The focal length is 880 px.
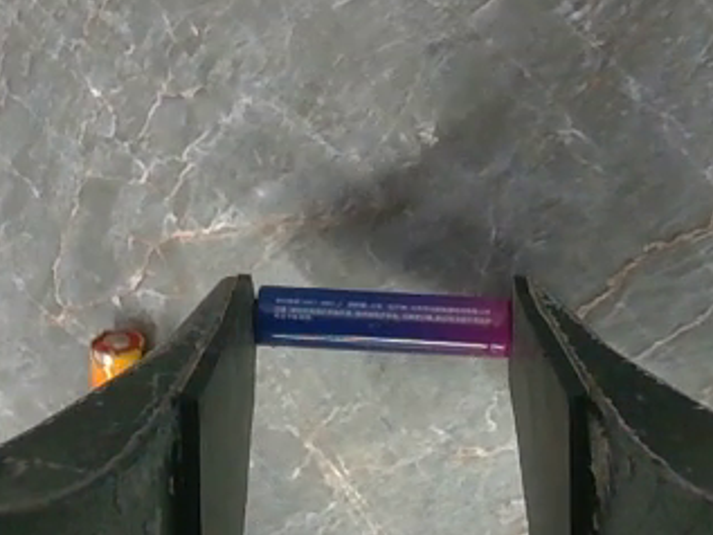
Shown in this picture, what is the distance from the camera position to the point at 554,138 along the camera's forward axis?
0.141 m

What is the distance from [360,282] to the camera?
16.3 cm

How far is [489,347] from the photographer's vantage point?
14.7cm

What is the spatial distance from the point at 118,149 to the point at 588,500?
0.381 feet

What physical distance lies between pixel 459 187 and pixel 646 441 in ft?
0.241

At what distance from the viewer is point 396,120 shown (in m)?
0.150

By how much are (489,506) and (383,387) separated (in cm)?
3.0

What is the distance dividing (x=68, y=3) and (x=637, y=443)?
0.134 m

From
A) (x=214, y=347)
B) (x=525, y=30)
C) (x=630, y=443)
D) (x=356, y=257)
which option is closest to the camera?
(x=630, y=443)

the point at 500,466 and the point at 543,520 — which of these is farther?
the point at 500,466

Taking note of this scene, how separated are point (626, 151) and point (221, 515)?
3.20 inches

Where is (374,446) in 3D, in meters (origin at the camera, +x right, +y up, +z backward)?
(0.004, -0.034, -0.174)

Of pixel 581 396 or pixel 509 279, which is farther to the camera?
pixel 509 279

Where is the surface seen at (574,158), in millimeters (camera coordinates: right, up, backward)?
(36, 18, -141)

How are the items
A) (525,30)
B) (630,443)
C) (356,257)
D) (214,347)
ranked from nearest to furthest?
(630,443)
(214,347)
(525,30)
(356,257)

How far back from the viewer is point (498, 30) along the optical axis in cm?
13.8

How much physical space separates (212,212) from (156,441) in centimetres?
8.8

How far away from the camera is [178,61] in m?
0.162

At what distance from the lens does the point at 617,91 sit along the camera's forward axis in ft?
0.443

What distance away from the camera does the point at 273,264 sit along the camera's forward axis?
16.9cm

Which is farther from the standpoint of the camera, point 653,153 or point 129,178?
point 129,178

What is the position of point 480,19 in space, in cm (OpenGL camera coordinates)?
(2.0, 4.0, -13.9)

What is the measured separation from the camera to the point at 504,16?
0.451ft
